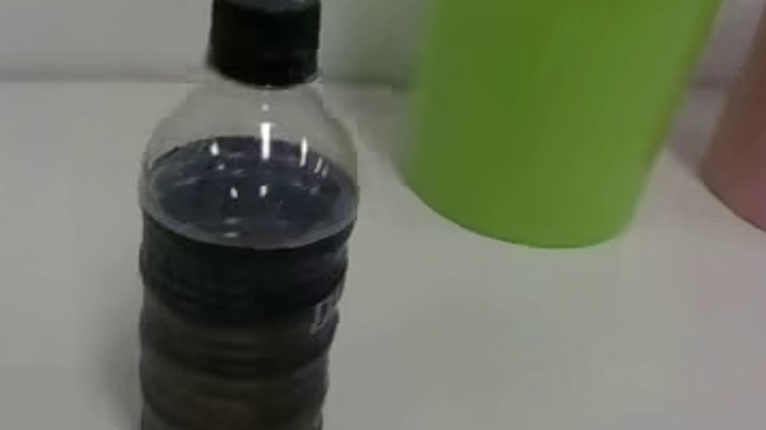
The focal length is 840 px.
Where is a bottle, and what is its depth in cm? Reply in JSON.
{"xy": [251, 274], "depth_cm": 24.4}
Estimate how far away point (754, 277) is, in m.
0.484
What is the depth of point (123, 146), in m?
0.520
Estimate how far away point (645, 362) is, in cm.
40.3
